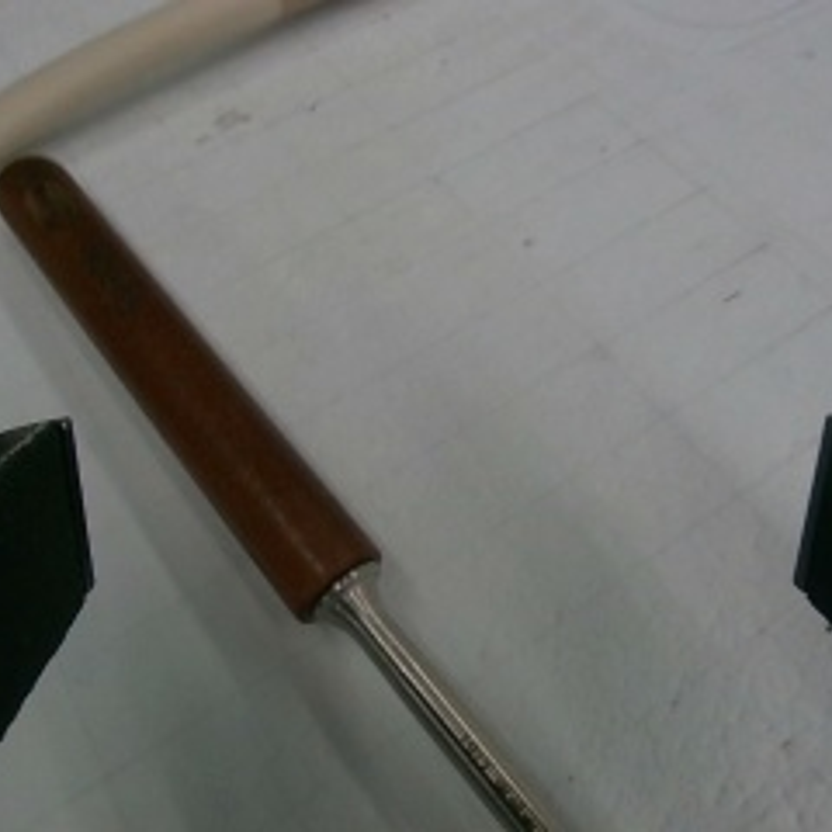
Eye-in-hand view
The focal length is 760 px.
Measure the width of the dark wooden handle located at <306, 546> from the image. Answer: 0.017 metres
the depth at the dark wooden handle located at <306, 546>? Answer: 0.120 metres
